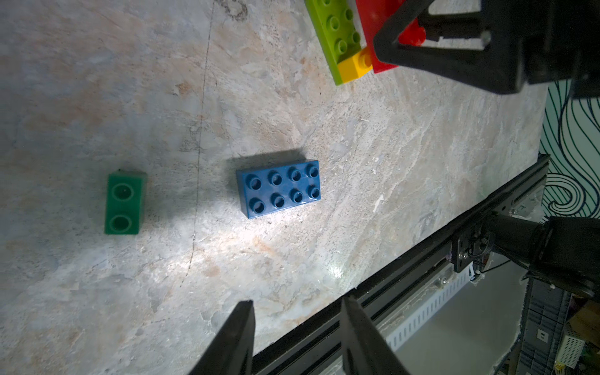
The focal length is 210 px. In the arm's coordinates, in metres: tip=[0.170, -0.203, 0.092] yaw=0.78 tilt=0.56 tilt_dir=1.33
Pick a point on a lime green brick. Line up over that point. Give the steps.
Lime green brick: at (332, 16)
Going straight down, the gripper lands at: (245, 238)
Gap right in the image ≈ 0.070 m
Gap up in the image ≈ 0.160 m
Image right, in the arm's axes = (cos(yaw), sin(yaw)) = (cos(0.78), sin(0.78)) = (0.711, 0.703)
Image up, in the arm's axes = (-sin(yaw), cos(yaw)) = (-0.703, 0.711)
Move = gap right × image right + gap up × image up = 0.070 × (0.711, 0.703) + 0.160 × (-0.703, 0.711) = (-0.063, 0.163) m
Goal = tip + move = (0.170, -0.203) + (-0.063, 0.163) = (0.107, -0.040) m
Distance to move = √((-0.063)² + 0.163²) = 0.175 m
Already lined up (within 0.02 m)? 0.175 ≥ 0.02, so no
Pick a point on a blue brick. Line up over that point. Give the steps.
Blue brick: at (273, 189)
Going straight down, the gripper lands at: (245, 238)
Gap right in the image ≈ 0.017 m
Gap up in the image ≈ 0.039 m
Image right, in the arm's axes = (cos(yaw), sin(yaw)) = (cos(0.78), sin(0.78)) = (0.711, 0.703)
Image up, in the arm's axes = (-sin(yaw), cos(yaw)) = (-0.703, 0.711)
Move = gap right × image right + gap up × image up = 0.017 × (0.711, 0.703) + 0.039 × (-0.703, 0.711) = (-0.015, 0.040) m
Goal = tip + move = (0.170, -0.203) + (-0.015, 0.040) = (0.155, -0.163) m
Distance to move = √((-0.015)² + 0.040²) = 0.043 m
Already lined up (within 0.02 m)? 0.043 ≥ 0.02, so no
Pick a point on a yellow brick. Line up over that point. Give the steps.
Yellow brick: at (355, 67)
Going straight down, the gripper lands at: (245, 238)
Gap right in the image ≈ 0.083 m
Gap up in the image ≈ 0.125 m
Image right, in the arm's axes = (cos(yaw), sin(yaw)) = (cos(0.78), sin(0.78)) = (0.711, 0.703)
Image up, in the arm's axes = (-sin(yaw), cos(yaw)) = (-0.703, 0.711)
Move = gap right × image right + gap up × image up = 0.083 × (0.711, 0.703) + 0.125 × (-0.703, 0.711) = (-0.029, 0.147) m
Goal = tip + move = (0.170, -0.203) + (-0.029, 0.147) = (0.141, -0.056) m
Distance to move = √((-0.029)² + 0.147²) = 0.150 m
Already lined up (within 0.02 m)? 0.150 ≥ 0.02, so no
